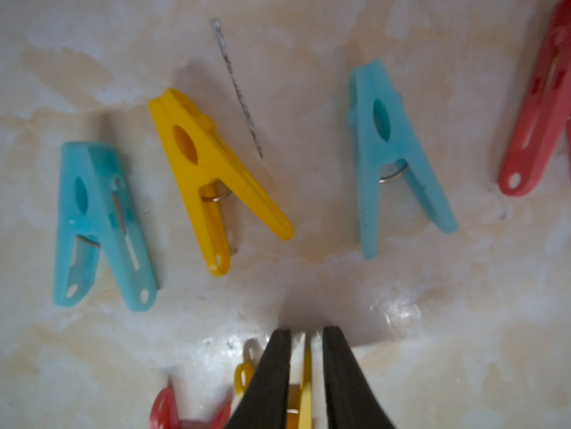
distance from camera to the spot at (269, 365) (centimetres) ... 7.5
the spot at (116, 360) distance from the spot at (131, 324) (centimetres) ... 1.9
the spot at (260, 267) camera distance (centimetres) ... 9.3
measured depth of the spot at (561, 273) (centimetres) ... 8.2
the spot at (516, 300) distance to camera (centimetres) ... 8.6
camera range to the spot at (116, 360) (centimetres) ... 10.8
